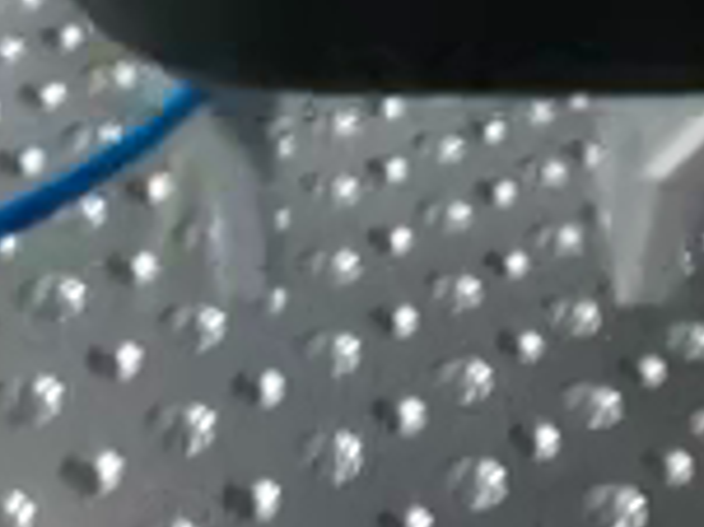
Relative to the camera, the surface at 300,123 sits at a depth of 24.9 cm.
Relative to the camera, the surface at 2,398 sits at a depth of 18.0 cm.
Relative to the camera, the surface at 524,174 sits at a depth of 25.6 cm.
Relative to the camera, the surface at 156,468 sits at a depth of 17.8 cm.
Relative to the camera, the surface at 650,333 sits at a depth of 22.8 cm.
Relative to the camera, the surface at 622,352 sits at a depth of 22.2 cm.
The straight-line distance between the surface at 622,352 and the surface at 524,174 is 4.6 cm.
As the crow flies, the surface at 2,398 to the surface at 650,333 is 10.4 cm.
